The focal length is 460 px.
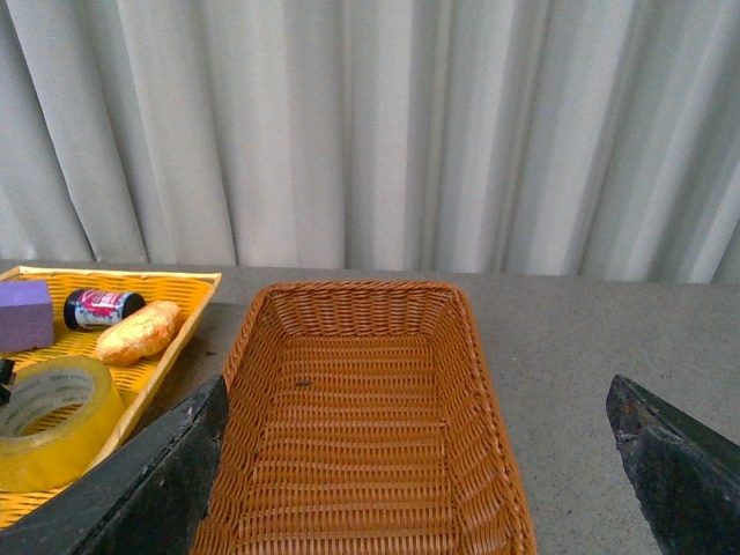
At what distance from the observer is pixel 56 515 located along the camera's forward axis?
6.2 cm

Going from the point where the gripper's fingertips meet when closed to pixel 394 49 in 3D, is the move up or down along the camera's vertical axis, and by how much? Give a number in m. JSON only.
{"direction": "up", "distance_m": 0.310}

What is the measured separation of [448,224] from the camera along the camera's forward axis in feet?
2.327

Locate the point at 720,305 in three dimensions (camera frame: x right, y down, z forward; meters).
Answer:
(0.493, 0.032, 0.641)

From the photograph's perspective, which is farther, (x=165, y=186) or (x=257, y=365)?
(x=165, y=186)

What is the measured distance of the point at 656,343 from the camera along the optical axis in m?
0.564

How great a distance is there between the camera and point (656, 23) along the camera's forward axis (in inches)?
21.83

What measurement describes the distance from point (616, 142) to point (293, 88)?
17.61 inches

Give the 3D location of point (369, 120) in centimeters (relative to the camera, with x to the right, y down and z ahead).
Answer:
(-0.2, -21.9, 62.0)

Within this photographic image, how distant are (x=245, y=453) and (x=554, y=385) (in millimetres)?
325

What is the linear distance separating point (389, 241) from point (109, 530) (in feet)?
2.153

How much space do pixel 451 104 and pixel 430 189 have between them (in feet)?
0.397

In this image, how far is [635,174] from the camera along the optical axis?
642mm

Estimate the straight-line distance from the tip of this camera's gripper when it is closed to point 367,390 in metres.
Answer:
0.379

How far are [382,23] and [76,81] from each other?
385 millimetres

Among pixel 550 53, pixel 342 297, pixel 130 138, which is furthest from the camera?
pixel 130 138

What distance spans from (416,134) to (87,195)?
1.534 ft

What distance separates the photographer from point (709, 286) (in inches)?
27.17

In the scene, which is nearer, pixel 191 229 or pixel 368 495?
pixel 368 495

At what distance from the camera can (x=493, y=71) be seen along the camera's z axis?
1.890 ft

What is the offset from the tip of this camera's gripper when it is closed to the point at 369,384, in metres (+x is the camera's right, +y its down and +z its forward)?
(-0.009, 0.082, 0.378)

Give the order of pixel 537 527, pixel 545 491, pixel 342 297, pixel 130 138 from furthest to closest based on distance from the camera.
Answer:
pixel 130 138, pixel 342 297, pixel 545 491, pixel 537 527

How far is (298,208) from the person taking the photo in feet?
2.197

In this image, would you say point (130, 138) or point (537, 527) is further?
point (130, 138)

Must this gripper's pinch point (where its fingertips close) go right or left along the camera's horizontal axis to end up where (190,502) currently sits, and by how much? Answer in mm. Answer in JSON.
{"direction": "left", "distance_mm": 40}

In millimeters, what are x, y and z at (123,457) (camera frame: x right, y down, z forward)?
(-39, 28, 72)

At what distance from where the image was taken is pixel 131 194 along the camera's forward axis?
0.684 metres
